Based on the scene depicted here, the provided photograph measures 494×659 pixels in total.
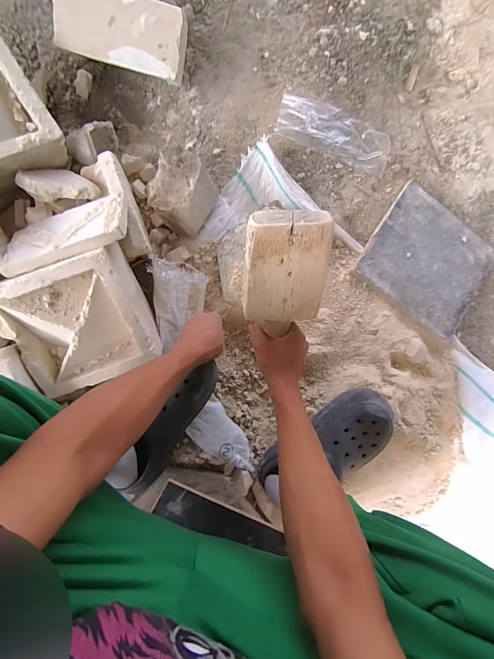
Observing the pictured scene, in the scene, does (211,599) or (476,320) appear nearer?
(211,599)

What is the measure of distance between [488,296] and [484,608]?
61.4 centimetres

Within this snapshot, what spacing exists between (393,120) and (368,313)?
1.336 ft

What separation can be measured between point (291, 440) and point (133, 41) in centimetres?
67.2

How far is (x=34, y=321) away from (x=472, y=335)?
0.84m

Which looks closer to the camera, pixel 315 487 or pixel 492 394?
pixel 315 487

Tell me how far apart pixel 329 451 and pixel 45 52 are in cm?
87.5

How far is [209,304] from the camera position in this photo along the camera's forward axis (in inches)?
25.42

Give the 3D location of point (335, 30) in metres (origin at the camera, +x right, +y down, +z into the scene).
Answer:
(0.174, -0.593, 0.671)

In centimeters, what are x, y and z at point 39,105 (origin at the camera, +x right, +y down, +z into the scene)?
(-31.2, -33.7, 51.0)

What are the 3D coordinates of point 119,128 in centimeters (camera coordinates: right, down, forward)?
(-24.3, -38.3, 64.6)

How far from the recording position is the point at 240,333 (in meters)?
0.65

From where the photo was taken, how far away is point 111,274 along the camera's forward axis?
1.626 feet

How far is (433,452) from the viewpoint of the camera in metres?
0.66

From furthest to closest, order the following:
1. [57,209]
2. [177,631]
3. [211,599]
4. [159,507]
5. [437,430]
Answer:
[437,430] → [57,209] → [159,507] → [211,599] → [177,631]

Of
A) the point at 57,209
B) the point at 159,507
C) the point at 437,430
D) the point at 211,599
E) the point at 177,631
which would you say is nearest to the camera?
the point at 177,631

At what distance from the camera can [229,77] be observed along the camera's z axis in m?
0.67

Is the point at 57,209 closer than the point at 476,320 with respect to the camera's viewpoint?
Yes

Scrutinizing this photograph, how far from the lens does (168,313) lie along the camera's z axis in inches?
23.80

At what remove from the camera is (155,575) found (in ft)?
1.08

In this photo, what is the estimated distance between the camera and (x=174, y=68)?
1.919 feet

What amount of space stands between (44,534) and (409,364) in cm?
63.5

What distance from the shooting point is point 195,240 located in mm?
648
